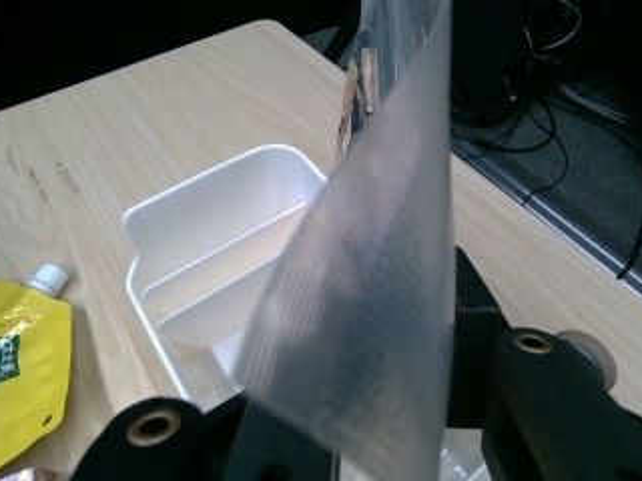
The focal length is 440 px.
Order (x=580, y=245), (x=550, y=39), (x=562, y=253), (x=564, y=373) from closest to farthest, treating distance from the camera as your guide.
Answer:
(x=564, y=373) → (x=562, y=253) → (x=580, y=245) → (x=550, y=39)

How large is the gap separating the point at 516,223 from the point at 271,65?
0.338 meters

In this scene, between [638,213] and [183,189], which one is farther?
[638,213]

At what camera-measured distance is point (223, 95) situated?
0.494 m

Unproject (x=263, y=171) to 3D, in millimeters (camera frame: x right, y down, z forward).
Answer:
(-40, -50, 316)

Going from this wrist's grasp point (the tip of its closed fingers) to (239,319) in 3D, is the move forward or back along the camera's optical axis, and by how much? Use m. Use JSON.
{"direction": "forward", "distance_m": 0.202}

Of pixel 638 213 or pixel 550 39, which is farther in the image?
pixel 550 39

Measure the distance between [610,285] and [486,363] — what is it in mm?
334

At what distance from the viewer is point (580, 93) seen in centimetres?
149.4

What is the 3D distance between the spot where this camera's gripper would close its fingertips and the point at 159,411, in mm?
65

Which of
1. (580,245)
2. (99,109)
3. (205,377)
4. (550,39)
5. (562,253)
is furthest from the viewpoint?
(550,39)

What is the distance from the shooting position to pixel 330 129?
45.4 cm

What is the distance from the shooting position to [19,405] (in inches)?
11.26

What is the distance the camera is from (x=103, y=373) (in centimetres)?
31.2

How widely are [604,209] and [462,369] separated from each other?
53.83 inches

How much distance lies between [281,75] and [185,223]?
28.2 cm

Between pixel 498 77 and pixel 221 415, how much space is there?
143.7cm

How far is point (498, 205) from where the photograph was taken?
1.273ft

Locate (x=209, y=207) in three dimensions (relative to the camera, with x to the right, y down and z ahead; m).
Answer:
(-0.077, -0.023, 0.308)

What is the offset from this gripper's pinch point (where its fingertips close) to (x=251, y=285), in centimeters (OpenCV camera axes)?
(-6.1, 2.3, 18.1)

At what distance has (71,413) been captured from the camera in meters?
0.297

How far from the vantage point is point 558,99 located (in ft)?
4.875

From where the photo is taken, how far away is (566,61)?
1407mm

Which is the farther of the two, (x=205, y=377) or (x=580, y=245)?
(x=580, y=245)

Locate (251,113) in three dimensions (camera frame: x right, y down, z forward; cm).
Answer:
(-7.3, -13.7, 47.4)

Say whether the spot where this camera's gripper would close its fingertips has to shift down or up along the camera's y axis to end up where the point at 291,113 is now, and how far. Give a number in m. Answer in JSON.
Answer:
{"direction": "up", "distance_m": 0.144}

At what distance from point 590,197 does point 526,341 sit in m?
1.382
